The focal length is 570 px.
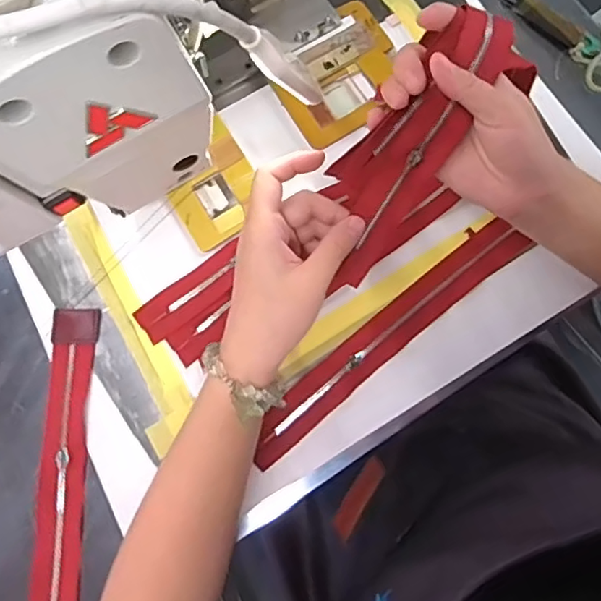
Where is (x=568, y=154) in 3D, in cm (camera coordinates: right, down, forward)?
(22.9, -12.5, 45.7)

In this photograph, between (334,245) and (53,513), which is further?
(53,513)

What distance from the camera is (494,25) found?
12.21 inches

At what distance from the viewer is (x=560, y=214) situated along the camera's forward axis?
338mm

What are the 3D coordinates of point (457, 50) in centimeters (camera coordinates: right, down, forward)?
(9.1, -14.4, 29.9)

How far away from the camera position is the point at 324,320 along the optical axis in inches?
17.81

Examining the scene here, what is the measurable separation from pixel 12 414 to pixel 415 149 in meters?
0.355

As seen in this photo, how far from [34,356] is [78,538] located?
0.431ft

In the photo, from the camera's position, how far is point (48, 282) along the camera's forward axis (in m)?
0.465

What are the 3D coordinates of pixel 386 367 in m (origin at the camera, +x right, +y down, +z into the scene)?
(0.069, 0.048, 0.465)

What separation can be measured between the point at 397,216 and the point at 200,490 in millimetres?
197

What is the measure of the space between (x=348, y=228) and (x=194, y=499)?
0.176 meters

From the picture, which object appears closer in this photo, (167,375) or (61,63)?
(61,63)

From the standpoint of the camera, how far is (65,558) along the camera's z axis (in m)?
0.447

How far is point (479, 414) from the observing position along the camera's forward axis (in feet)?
1.799

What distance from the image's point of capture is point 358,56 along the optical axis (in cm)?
46.5

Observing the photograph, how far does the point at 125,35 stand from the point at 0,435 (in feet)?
1.139

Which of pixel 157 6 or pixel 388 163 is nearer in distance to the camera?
pixel 157 6

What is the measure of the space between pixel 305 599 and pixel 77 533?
237mm

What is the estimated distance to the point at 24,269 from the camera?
46.8 centimetres

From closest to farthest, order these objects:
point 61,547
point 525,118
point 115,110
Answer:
point 115,110, point 525,118, point 61,547

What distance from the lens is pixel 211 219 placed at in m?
0.460

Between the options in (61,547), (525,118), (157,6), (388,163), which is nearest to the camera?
(157,6)
